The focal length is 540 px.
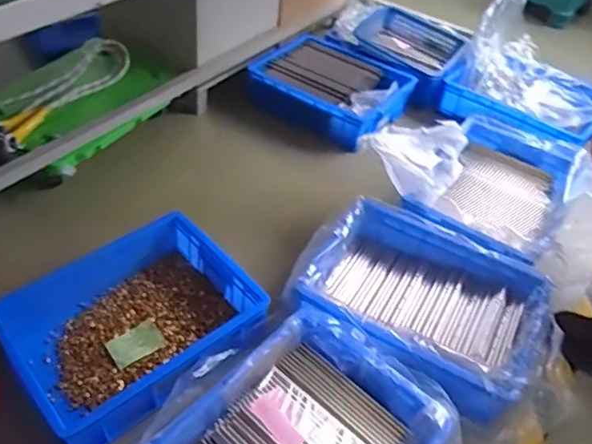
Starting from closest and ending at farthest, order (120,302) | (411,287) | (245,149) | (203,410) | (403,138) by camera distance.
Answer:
(203,410), (120,302), (411,287), (403,138), (245,149)

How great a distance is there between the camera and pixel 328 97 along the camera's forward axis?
143.9 centimetres

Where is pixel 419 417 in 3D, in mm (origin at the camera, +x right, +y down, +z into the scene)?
(187, 298, 835)

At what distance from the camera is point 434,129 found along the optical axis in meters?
1.193

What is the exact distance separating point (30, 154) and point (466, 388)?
903 millimetres

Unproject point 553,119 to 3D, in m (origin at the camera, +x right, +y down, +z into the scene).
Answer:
(0.657, -0.263, 1.434)

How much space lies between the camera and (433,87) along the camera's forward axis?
59.57 inches

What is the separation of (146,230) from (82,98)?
411mm

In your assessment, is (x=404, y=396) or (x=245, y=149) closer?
(x=404, y=396)

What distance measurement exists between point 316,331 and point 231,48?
2.662 ft

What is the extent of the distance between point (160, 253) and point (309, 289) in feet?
1.050

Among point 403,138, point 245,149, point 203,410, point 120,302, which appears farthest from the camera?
point 245,149

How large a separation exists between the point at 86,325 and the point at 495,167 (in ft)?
3.322

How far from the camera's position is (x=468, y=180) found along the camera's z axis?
1.297m

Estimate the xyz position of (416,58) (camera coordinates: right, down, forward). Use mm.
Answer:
(338, -463, 1563)

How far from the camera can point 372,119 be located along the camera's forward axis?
1394 mm

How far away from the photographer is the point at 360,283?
109.6 cm

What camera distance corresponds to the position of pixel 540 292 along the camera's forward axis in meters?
1.012

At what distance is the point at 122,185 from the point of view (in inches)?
50.95

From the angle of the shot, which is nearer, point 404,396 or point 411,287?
point 404,396

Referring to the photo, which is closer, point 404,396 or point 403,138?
point 404,396

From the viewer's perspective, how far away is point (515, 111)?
4.764 ft

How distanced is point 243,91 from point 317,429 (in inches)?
36.31
